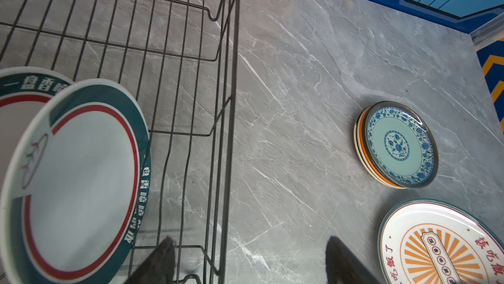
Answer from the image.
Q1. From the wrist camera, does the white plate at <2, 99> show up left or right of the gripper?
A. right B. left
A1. B

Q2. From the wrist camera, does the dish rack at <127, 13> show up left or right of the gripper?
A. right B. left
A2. B

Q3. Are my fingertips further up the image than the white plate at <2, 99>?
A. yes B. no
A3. B

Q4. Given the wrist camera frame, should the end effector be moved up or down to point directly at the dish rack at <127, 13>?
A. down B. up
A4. B

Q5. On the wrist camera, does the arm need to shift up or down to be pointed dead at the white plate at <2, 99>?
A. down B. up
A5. B

